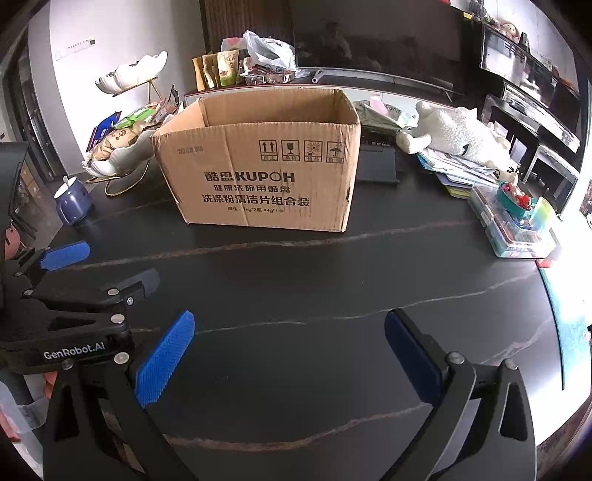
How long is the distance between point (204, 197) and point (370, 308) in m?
0.239

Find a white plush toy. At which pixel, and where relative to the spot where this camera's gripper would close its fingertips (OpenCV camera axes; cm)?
(454, 137), offset (33.6, -24.9, 21.0)

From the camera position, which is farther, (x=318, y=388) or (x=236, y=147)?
(x=236, y=147)

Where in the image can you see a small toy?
(525,201)

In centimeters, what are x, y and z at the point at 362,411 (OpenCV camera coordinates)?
(6.6, 15.6, 15.7)

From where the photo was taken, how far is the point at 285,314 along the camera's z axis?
0.229 metres

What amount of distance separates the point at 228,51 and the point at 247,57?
144 millimetres

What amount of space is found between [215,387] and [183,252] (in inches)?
7.27

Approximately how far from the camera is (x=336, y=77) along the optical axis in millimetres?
1250

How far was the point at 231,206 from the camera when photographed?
0.920 ft

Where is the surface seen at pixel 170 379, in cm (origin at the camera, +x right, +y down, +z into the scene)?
(-12.5, 14.4, 18.1)

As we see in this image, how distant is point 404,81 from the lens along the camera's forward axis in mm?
1176

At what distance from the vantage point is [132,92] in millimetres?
1657

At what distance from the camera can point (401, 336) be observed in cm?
8.9

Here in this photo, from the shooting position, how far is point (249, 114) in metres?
0.307

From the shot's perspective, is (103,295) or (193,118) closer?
(103,295)

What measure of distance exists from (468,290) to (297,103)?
1.150ft

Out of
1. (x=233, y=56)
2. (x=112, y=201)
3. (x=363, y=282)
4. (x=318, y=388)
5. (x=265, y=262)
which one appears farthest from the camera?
(x=233, y=56)

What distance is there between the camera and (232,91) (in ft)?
3.907
